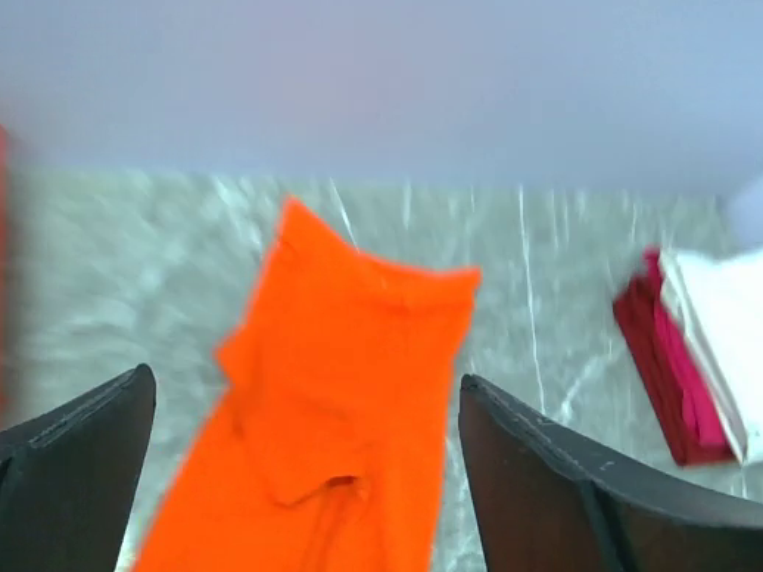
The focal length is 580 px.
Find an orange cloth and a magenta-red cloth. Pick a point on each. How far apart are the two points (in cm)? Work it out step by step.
Orange cloth: pixel (286, 555), depth ~ 43.6 cm
Magenta-red cloth: pixel (698, 409), depth ~ 57.8 cm
Gap across the image ~ 41.7 cm
Depth gap = 57.8 - 43.6 = 14.2 cm
Straight-line distance = sqrt(gap across the image**2 + depth gap**2) = sqrt(41.7**2 + 14.2**2) = 44.1 cm
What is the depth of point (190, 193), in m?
0.559
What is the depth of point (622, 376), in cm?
61.4
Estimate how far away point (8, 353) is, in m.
0.448
